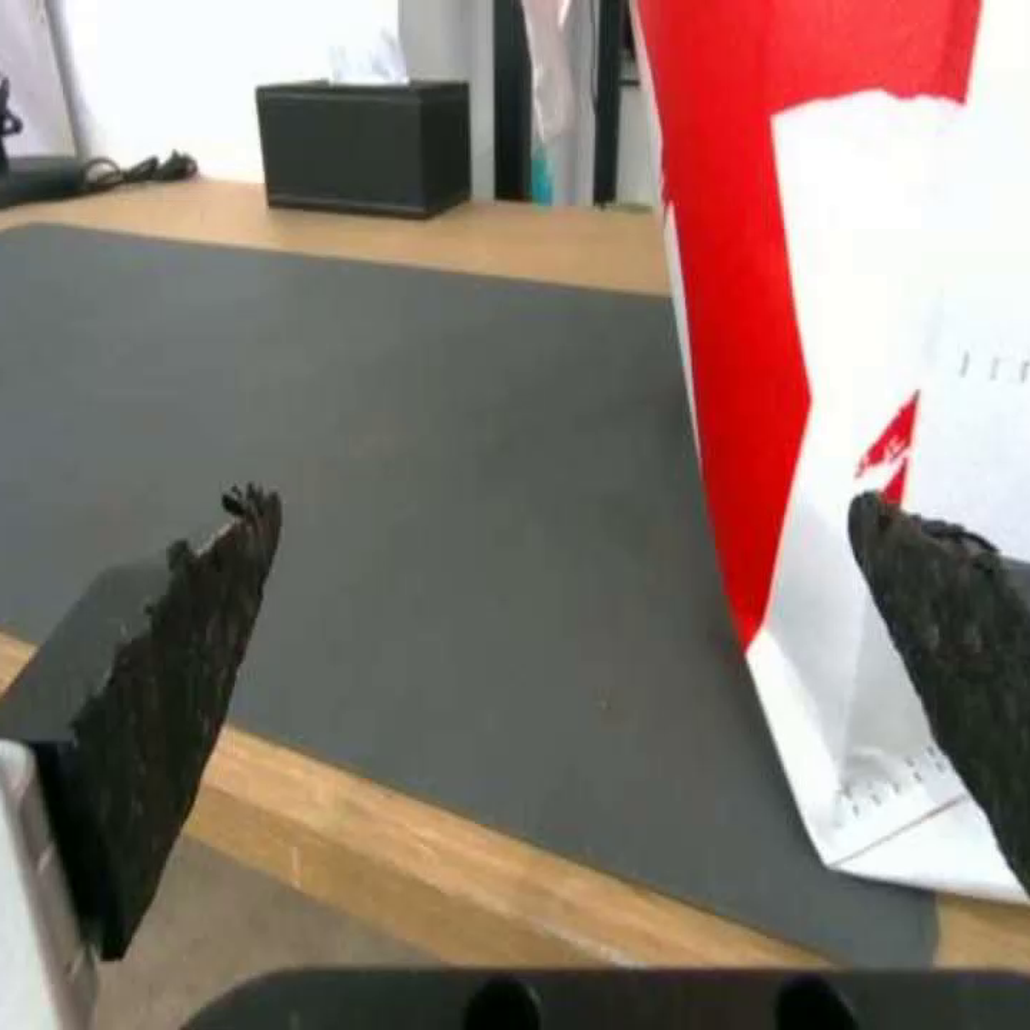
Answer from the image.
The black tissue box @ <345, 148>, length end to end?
0.23 meters
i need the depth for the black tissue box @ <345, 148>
0.73 meters
